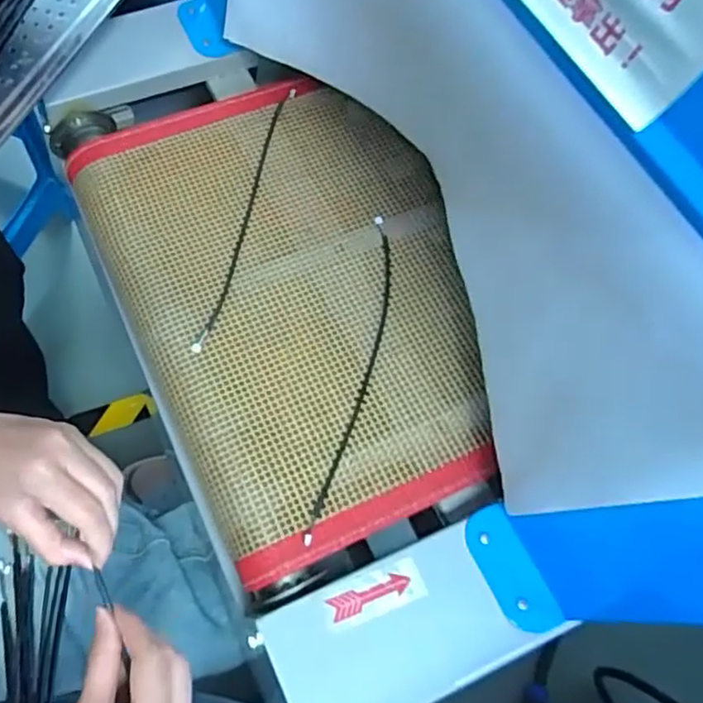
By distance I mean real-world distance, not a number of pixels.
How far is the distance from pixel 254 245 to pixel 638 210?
1.031 ft

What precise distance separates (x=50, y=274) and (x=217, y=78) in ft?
2.12

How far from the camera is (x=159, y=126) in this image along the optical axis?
0.56m

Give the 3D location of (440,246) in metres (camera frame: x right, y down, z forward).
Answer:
(0.069, -0.094, 0.589)

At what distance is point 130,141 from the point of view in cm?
54.8

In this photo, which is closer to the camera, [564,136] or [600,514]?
[564,136]

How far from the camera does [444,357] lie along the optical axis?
0.56 meters

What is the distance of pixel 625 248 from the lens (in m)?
0.33

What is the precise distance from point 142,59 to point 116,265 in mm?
210

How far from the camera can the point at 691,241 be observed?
293mm

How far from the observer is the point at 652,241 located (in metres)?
0.31

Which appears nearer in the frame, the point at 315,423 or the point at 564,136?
the point at 564,136

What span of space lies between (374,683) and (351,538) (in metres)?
0.09

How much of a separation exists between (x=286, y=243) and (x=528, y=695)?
32.66 inches

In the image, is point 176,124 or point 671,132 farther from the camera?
point 176,124

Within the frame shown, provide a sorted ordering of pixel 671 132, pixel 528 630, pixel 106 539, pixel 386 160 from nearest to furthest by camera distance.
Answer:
pixel 671 132, pixel 106 539, pixel 528 630, pixel 386 160

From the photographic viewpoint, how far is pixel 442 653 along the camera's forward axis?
0.45 metres

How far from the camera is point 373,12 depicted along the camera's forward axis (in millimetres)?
440

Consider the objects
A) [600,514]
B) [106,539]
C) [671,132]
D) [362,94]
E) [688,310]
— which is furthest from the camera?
[362,94]

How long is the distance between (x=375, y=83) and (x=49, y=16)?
1.088 feet

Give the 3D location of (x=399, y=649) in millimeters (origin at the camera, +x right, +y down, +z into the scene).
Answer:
(23, 186, 449)

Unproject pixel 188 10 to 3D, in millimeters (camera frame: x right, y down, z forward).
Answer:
(-160, -337, 598)

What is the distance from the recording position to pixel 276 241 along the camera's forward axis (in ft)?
1.81
